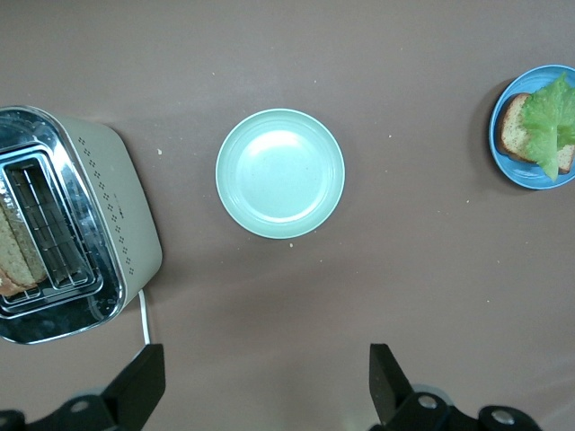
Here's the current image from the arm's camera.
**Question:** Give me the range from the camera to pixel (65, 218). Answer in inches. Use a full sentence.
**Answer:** The range from the camera to pixel (65, 218) is 14.2 inches.

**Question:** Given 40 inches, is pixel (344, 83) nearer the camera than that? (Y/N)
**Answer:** Y

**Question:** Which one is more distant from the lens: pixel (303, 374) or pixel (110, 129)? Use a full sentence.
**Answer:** When pixel (303, 374) and pixel (110, 129) are compared by camera distance, the farther is pixel (303, 374).

